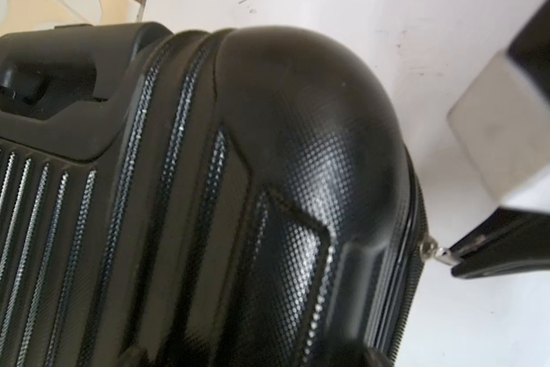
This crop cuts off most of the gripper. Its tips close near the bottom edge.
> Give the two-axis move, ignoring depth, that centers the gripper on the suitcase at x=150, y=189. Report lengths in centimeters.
left 3.5 and up 4.3
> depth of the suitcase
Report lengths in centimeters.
10.2
